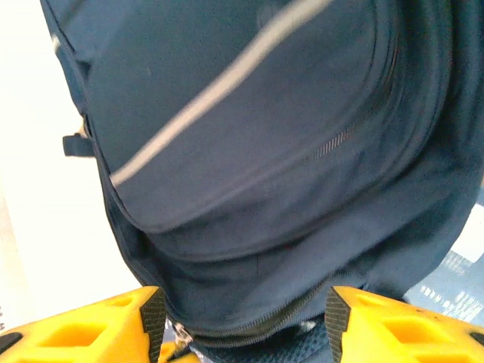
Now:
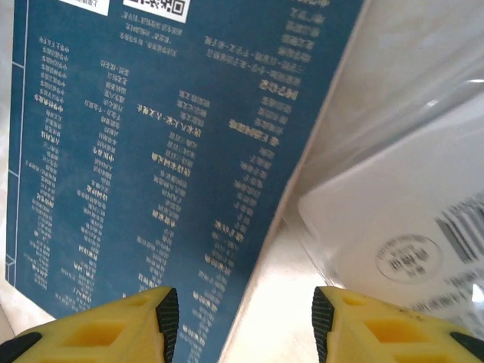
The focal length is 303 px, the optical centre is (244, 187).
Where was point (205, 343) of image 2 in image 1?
out of view
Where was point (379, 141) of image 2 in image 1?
out of view
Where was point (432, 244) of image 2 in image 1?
out of view
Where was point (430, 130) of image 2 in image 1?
out of view
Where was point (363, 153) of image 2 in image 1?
out of view
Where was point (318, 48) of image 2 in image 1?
out of view
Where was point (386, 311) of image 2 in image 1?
on the gripper
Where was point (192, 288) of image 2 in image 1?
out of view
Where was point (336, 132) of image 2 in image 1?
out of view
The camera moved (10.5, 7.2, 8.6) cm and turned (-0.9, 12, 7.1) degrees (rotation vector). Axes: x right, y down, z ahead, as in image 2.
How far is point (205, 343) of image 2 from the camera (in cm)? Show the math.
Same point in image 1: out of view, so can't triangulate
Depth by eye ≈ 12.0 cm
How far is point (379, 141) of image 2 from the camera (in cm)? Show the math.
Same point in image 1: out of view, so can't triangulate
Depth by eye ≈ 8.6 cm
